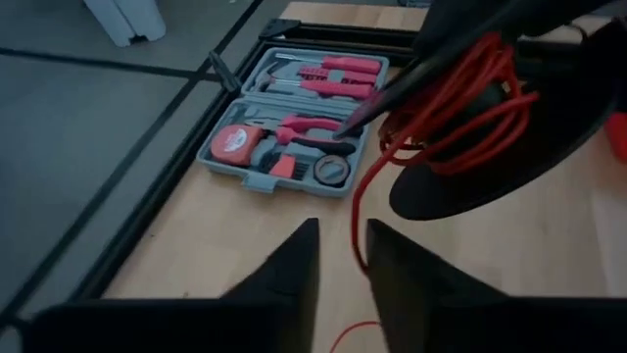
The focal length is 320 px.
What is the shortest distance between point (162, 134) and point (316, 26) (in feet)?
4.405

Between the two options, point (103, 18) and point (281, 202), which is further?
point (103, 18)

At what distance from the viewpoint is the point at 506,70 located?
8.9 cm

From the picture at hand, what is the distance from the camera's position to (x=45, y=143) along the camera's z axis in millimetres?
1712

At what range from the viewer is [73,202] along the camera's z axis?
57.01 inches

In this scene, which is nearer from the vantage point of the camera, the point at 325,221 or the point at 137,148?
the point at 325,221

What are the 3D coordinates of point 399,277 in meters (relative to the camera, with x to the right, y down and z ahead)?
(0.019, 0.023, 0.073)

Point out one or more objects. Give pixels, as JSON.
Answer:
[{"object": "hanging strand", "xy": [355, 230]}]

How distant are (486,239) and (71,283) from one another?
147.0 centimetres

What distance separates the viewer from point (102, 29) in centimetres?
238.5

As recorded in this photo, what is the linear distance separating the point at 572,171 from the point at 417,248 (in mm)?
393

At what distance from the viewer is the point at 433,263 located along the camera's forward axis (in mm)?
72

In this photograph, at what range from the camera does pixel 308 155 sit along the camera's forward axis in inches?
15.52

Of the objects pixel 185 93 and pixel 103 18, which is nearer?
pixel 185 93

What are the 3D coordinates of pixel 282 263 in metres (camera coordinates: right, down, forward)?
(-0.007, 0.019, 0.071)

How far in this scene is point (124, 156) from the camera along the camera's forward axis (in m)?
1.585

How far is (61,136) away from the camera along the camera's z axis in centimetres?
173.0

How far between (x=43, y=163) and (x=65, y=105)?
0.464m
